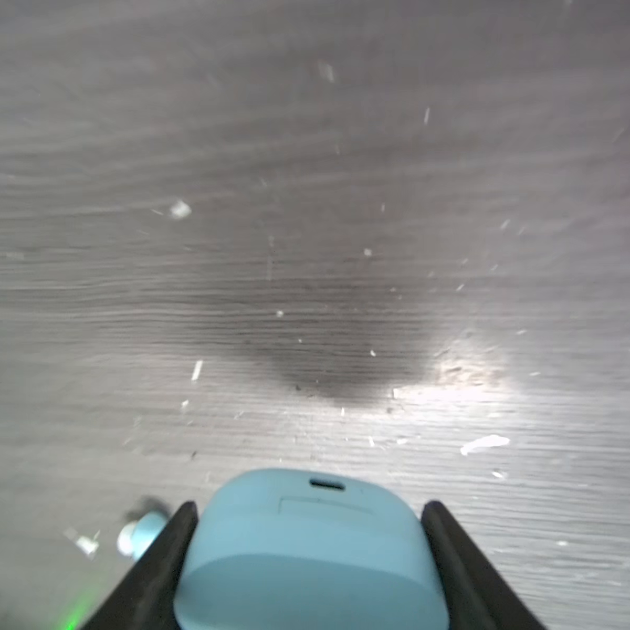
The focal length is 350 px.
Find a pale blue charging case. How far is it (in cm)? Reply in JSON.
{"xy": [308, 552], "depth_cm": 7.7}
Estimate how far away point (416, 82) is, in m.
0.10
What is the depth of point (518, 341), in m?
0.12
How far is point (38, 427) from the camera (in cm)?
16.4
